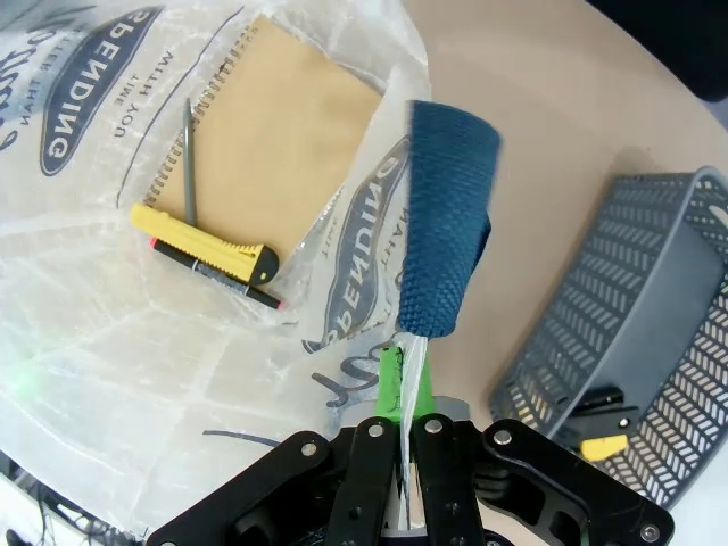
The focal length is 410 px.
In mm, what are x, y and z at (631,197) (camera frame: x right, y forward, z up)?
(231, 300, 73)

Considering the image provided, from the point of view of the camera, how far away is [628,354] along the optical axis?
0.385m

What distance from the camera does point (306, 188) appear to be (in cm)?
34.9

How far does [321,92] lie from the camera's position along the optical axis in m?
0.326

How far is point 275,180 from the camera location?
348mm

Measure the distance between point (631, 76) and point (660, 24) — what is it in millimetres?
83

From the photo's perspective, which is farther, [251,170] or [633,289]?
[251,170]

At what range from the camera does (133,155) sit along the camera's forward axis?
0.326 m

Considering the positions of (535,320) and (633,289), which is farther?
(535,320)

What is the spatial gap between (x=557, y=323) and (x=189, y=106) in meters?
0.382

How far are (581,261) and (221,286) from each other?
33.3 cm

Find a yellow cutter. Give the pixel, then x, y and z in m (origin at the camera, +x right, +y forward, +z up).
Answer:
(206,241), at (-0.130, 0.320, 0.032)

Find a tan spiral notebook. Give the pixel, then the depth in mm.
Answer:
(286, 137), 338 mm

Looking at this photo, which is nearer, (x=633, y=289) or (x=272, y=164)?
(x=633, y=289)

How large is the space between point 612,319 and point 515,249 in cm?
12.1

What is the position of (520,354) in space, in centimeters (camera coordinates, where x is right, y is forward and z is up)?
(15.4, 38.4, -7.2)

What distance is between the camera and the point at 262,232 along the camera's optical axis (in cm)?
35.8

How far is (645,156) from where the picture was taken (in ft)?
1.088

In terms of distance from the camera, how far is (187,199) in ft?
1.098
